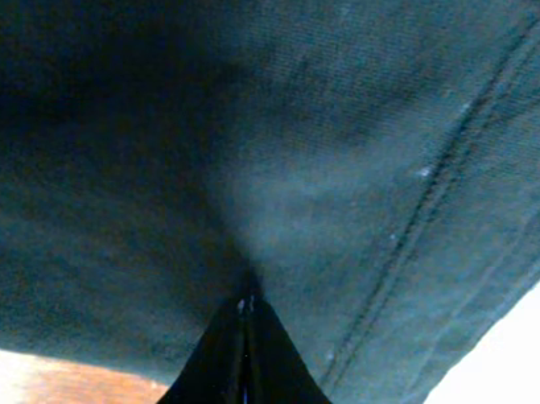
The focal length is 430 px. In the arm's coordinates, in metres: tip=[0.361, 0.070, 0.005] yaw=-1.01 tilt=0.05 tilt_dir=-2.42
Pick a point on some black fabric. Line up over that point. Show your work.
Black fabric: pixel (151, 111)
Where the gripper would land: (244, 278)
Error right in the picture ≈ -0.020 m
Error up in the picture ≈ 0.043 m
Picture right, in the arm's axes = (cos(yaw), sin(yaw)) = (cos(-1.01), sin(-1.01)) = (0.532, -0.847)
Picture up, in the arm's axes = (-sin(yaw), cos(yaw)) = (0.847, 0.532)
Move = error right × picture right + error up × picture up = -0.020 × (0.532, -0.847) + 0.043 × (0.847, 0.532) = (0.026, 0.040) m
New position = tip + move = (0.361, 0.070) + (0.026, 0.040) = (0.387, 0.110) m
Distance to move = √(0.026² + 0.040²) = 0.048 m
Lined up already (within 0.02 m)? 0.048 ≥ 0.02, so no
